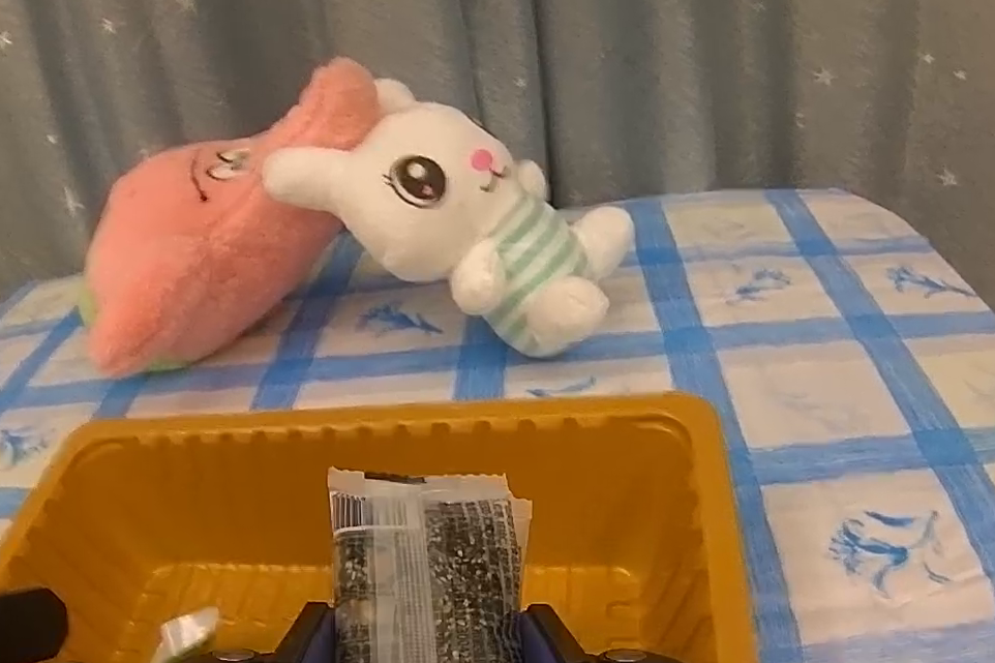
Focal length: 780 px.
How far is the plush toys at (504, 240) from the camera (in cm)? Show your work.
Physical span ≈ 15.4 cm
Endpoints: (352, 147), (609, 304)
Span in pixels = √((609 − 352)² + (304 − 147)²) = 301 px
Depth = focal length × physical span / span in pixels = 780 × 15.4 / 301 = 39.9 cm
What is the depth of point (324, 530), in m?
0.32
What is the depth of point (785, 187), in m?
0.62
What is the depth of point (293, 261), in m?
0.45
